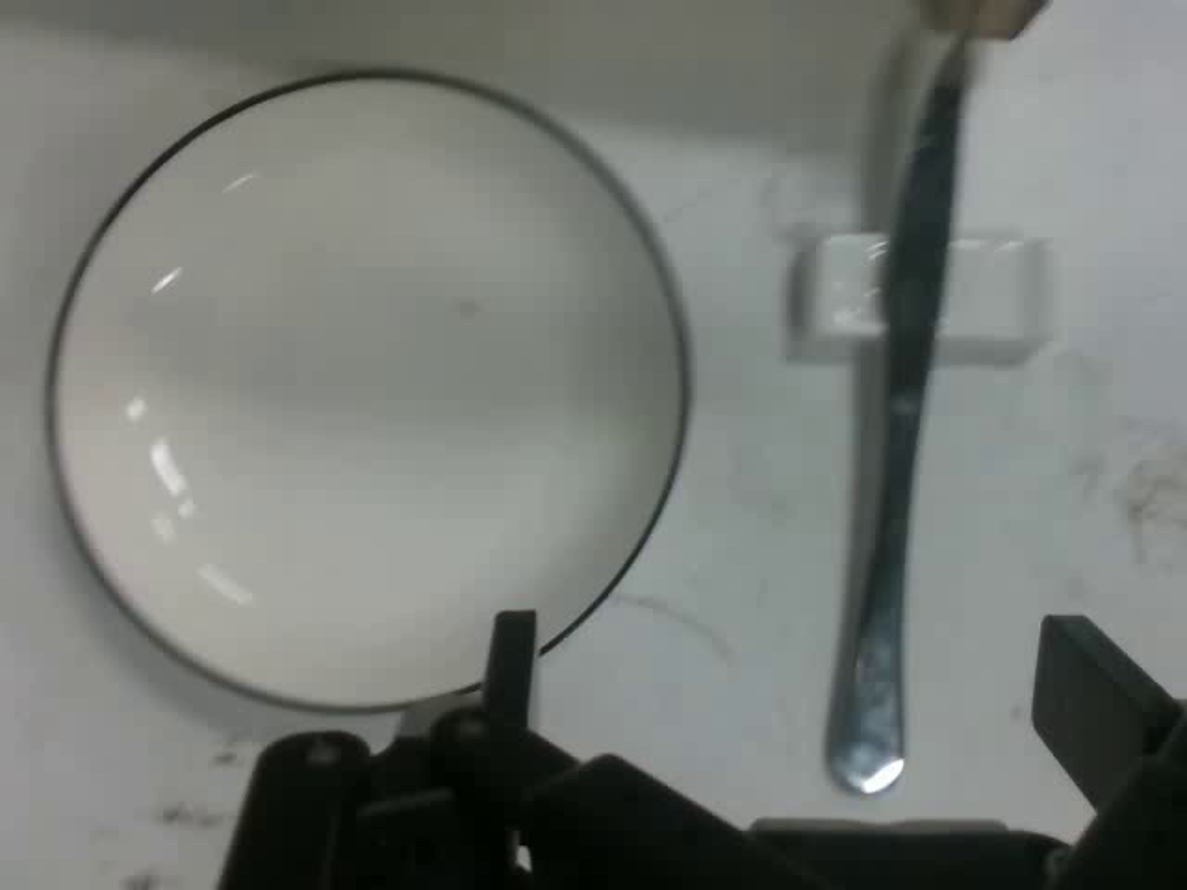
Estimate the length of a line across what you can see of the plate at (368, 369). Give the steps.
Real span ≈ 18.1 cm
Edge pixels: (58, 466), (677, 311)
Span in pixels = √((677 − 58)² + (466 − 311)²) = 638 px
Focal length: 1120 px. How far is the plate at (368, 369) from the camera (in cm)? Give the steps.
Depth = focal length × real span / span in pixels = 1120 × 18.1 / 638 = 31.8 cm
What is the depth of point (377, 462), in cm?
33.2
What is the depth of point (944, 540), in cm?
33.3
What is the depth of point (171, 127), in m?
0.35
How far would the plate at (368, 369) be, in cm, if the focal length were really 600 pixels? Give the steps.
Depth = focal length × real span / span in pixels = 600 × 18.1 / 638 = 17.0 cm
